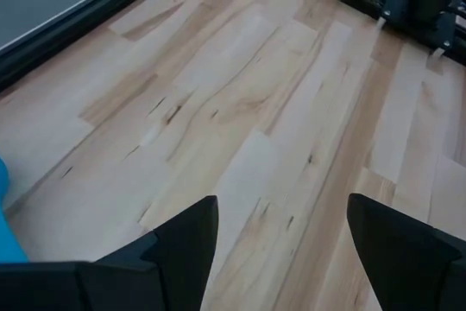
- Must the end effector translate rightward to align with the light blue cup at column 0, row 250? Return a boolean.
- False
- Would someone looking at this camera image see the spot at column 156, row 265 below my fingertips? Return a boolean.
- True.
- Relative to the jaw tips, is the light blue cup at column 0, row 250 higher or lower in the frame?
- The light blue cup at column 0, row 250 is lower in the frame.
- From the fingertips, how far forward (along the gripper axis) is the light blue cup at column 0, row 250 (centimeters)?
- The light blue cup at column 0, row 250: 5.8 centimeters.
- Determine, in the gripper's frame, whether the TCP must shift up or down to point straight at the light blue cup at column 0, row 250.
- It's down.
